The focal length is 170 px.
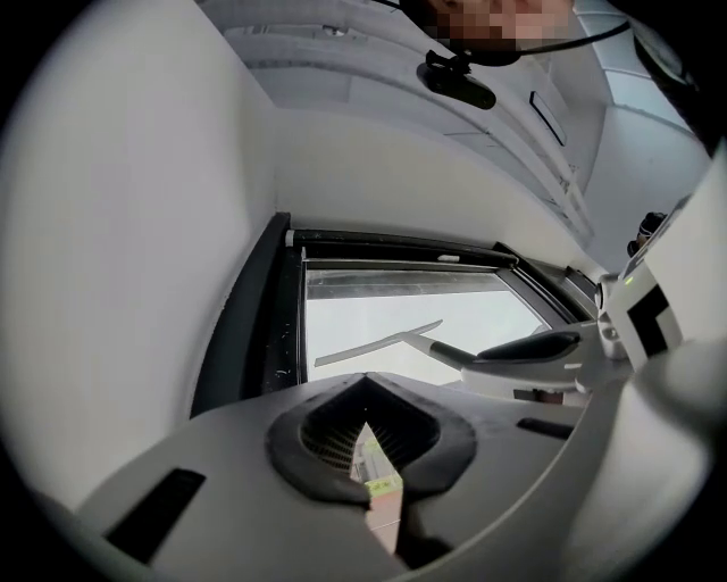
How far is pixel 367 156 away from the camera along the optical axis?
35.5 cm

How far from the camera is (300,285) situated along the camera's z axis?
0.242 m

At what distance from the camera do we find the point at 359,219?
0.463m

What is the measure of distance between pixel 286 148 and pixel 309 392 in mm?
459

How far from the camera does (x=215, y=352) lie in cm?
10.5

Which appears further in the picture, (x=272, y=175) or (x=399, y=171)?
(x=399, y=171)

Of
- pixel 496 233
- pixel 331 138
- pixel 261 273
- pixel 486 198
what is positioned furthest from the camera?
pixel 496 233

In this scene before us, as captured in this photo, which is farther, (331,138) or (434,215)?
(434,215)

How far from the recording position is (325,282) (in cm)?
40.8

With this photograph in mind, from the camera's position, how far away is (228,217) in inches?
6.09

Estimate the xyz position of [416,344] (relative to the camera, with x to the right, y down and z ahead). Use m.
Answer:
(0.063, 0.066, 0.198)

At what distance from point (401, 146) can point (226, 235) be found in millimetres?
439

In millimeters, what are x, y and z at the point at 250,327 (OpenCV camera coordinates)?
(-102, 33, 136)

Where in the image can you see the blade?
(375, 344)

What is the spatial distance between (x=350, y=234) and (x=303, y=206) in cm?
16.1

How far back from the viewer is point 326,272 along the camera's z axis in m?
0.433

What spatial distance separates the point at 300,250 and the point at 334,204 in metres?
0.185

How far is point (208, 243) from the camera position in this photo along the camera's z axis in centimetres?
11.9
